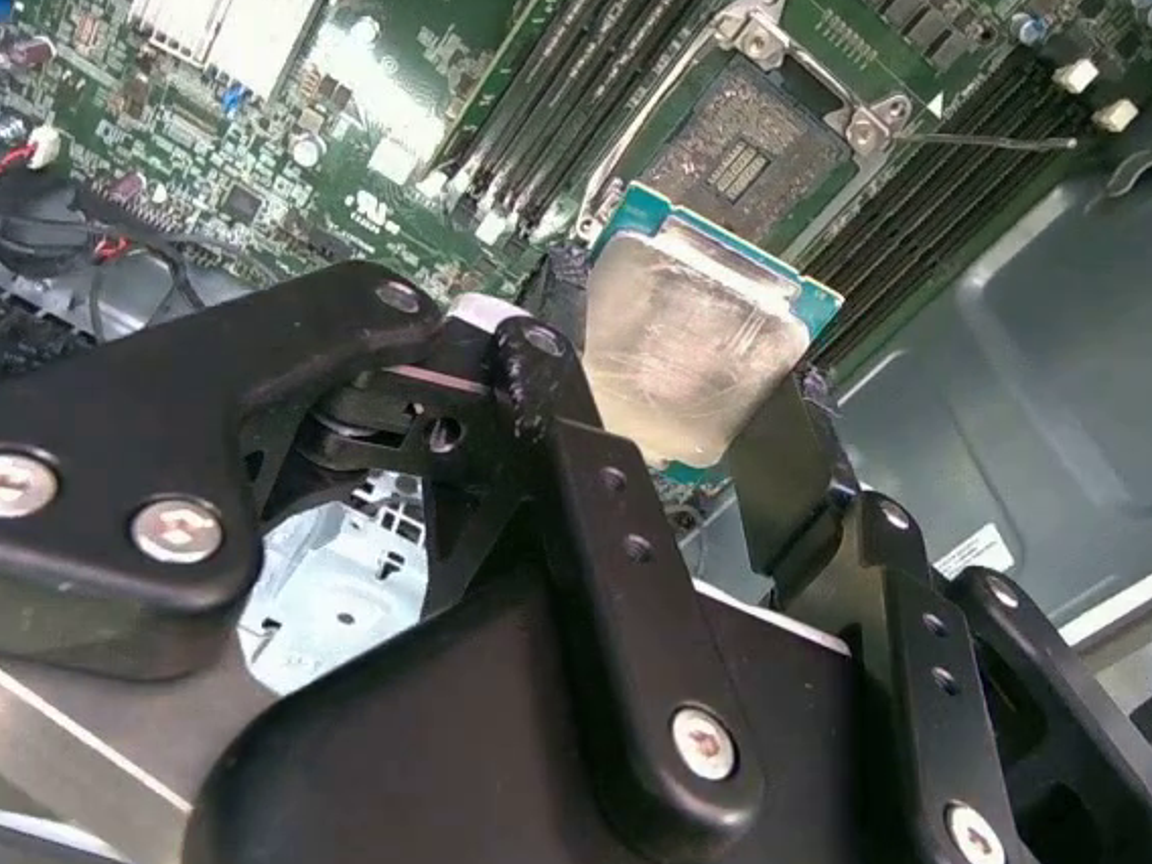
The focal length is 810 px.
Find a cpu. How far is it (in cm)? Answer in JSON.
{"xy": [690, 335], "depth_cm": 14.4}
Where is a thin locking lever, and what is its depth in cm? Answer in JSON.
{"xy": [992, 142], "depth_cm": 26.3}
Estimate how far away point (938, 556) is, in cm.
23.7
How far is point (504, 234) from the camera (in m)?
0.277
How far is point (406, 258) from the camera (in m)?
0.293
